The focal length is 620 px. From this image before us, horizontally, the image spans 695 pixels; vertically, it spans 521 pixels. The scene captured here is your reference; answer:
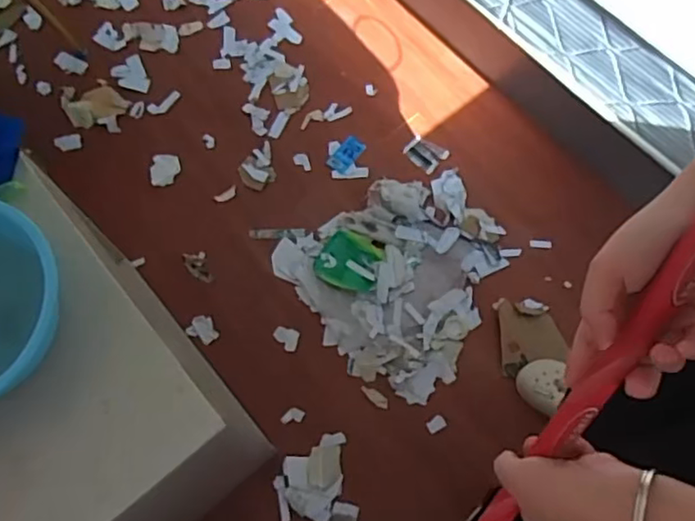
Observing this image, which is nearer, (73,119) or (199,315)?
(199,315)

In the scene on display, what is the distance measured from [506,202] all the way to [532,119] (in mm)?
239

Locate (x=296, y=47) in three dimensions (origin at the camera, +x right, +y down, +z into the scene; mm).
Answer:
(-129, -535, 1564)

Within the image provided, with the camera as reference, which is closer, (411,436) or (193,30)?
(411,436)

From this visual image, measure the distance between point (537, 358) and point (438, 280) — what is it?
0.837 ft

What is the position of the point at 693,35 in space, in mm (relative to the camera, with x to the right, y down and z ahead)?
(604, -392, 1080)

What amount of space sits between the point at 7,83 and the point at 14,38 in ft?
0.44

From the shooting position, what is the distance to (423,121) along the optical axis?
58.46 inches

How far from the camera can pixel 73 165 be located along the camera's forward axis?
4.735ft

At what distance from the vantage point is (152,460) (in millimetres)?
689

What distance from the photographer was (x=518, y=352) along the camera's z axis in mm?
1266

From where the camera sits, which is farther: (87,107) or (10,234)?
(87,107)

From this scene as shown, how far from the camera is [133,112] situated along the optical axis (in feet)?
4.95

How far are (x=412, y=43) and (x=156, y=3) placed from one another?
26.47 inches

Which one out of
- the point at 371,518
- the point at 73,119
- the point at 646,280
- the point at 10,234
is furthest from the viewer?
the point at 73,119

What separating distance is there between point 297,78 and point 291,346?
2.208 feet

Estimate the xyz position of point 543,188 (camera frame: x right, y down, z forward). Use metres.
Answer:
(0.447, -0.163, 1.412)

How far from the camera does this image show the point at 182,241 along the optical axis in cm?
136.6

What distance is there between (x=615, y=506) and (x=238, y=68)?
1.39m

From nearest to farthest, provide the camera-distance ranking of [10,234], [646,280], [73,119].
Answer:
1. [646,280]
2. [10,234]
3. [73,119]

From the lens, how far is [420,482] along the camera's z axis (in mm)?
1197

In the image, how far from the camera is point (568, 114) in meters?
1.44

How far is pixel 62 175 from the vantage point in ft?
4.68
